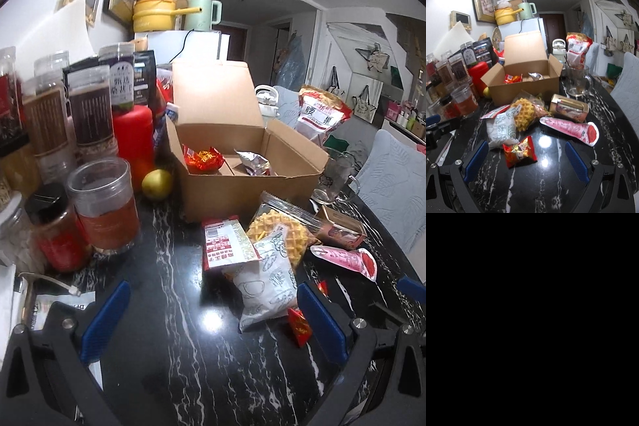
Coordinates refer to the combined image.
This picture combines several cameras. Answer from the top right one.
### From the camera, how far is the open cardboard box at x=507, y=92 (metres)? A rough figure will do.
Around 0.32 m.

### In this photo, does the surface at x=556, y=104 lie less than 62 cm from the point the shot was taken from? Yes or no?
yes

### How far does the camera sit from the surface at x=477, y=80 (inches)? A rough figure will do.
15 in from the camera.

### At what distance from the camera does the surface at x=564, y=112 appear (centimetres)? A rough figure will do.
About 25 cm.

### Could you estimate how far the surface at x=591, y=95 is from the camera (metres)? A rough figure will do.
0.35 m.

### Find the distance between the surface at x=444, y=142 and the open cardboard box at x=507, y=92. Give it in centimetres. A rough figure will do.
Around 28 cm.

